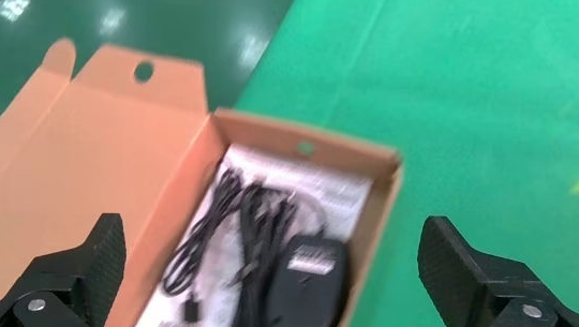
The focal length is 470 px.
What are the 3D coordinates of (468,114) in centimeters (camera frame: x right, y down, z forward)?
(16.5, -4.5, 45.6)

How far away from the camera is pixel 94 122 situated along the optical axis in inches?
20.21

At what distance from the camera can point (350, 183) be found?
0.428 meters

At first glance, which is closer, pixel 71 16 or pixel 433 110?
pixel 433 110

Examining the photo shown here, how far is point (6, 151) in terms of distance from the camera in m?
0.504

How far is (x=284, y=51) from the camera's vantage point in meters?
0.538

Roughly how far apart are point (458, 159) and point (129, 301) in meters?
0.317

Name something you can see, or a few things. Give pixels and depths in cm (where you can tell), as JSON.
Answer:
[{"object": "box", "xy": [379, 169], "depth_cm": 41.2}, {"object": "cable", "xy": [247, 250]}, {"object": "mouse", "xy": [308, 291], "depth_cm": 35.5}]

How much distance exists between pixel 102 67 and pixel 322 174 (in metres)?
0.315

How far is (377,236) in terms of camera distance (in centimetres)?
37.6

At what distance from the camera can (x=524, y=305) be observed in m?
0.109

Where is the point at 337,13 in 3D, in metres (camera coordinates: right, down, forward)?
(0.053, -0.172, 0.558)

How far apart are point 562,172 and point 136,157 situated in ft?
1.286

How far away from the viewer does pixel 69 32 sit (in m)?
0.617

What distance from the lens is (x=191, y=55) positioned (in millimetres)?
559

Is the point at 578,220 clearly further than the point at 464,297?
Yes

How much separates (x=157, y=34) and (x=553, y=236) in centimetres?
47.9

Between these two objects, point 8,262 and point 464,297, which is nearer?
point 464,297
